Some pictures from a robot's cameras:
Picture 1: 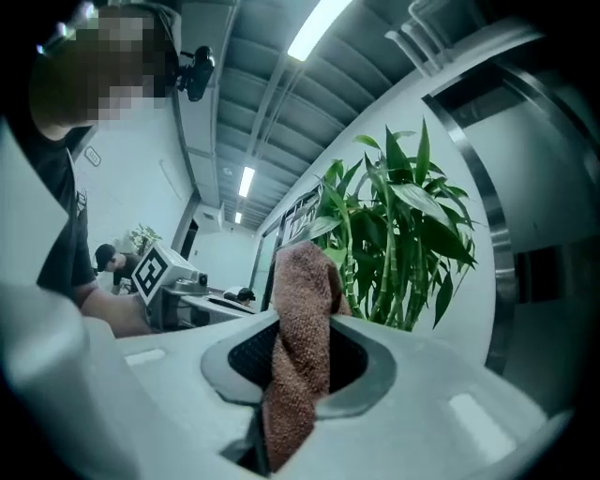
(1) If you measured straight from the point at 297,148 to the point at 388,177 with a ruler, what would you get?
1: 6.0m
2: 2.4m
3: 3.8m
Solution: 2
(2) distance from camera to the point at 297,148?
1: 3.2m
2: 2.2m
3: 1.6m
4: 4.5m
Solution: 2
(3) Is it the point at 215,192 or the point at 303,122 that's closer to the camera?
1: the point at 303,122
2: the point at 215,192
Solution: 1
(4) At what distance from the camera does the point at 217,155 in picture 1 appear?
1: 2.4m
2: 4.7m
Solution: 1
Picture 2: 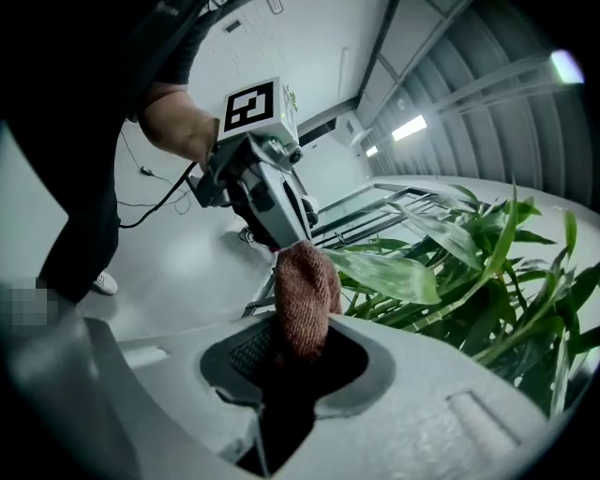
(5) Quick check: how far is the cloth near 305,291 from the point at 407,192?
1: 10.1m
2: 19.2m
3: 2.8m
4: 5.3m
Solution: 3
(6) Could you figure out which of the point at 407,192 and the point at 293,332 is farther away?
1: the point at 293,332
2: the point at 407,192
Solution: 2
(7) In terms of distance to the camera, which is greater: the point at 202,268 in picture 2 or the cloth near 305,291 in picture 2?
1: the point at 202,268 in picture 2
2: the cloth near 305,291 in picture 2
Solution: 1
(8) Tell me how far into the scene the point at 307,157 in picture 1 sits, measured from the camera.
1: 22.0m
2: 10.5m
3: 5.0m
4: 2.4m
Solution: 4
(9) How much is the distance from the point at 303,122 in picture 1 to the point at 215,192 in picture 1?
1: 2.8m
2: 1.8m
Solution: 1
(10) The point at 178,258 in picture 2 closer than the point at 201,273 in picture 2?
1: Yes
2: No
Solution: 1
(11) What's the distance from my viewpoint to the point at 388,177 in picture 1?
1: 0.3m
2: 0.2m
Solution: 1
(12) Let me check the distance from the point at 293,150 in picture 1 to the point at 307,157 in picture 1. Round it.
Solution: 0.3m
